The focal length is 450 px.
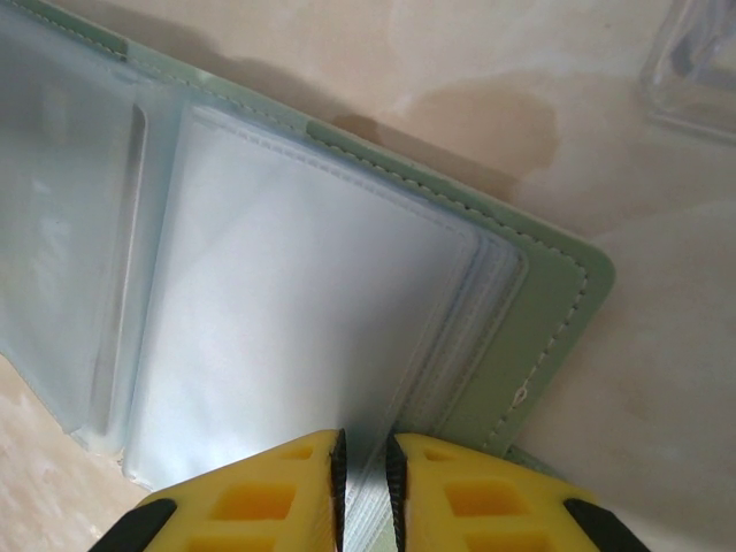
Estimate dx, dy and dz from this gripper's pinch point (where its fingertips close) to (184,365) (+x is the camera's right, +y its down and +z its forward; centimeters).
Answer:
(-4.3, -1.6, 1.0)

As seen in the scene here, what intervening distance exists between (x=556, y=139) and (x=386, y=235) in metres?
0.031

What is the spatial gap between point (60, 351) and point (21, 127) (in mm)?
57

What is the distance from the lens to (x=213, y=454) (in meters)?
0.107

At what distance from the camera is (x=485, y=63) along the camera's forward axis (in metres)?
0.073

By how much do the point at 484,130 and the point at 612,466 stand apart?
0.209 feet

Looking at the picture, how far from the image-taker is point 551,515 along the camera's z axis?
0.195 feet

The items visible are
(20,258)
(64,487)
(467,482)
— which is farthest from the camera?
(64,487)

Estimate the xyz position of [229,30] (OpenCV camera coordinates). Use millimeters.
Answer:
(-27, -49, 89)

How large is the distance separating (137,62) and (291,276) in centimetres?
5.5

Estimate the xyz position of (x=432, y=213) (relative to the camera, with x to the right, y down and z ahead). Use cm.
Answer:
(1.1, -1.1, 7.6)

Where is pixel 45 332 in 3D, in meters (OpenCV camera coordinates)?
(-0.087, 0.014, 0.121)

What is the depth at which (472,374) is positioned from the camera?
8.1cm

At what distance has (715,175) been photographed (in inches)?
2.56

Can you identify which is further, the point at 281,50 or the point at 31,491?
the point at 31,491

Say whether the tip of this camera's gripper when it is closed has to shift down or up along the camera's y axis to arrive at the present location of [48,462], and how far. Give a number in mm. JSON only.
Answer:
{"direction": "down", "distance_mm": 26}

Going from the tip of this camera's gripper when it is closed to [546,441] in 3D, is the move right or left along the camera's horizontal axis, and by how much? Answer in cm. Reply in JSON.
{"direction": "right", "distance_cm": 3.3}

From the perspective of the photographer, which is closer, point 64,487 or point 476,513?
point 476,513

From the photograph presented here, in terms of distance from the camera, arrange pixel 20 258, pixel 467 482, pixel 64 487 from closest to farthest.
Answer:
pixel 467 482 < pixel 20 258 < pixel 64 487

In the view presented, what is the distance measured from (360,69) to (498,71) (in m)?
0.024

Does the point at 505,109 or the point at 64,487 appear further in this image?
the point at 64,487

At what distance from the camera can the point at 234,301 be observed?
9.4 cm

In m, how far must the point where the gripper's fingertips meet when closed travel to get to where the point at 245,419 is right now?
0.029

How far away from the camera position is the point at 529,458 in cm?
8.5

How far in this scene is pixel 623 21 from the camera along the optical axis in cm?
6.5

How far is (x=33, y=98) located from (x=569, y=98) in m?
0.112

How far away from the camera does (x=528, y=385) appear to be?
79 millimetres
